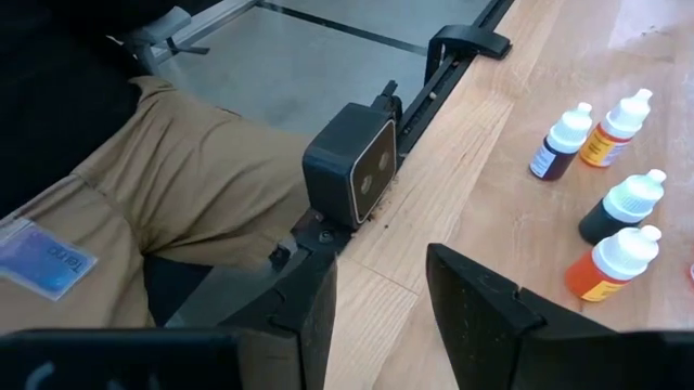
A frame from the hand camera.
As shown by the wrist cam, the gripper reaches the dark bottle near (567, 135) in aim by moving up.
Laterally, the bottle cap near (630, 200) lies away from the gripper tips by 11.4 centimetres right.
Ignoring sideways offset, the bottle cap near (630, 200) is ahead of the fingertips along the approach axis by 4.8 centimetres.
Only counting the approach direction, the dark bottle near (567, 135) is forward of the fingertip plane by 8.5 centimetres.
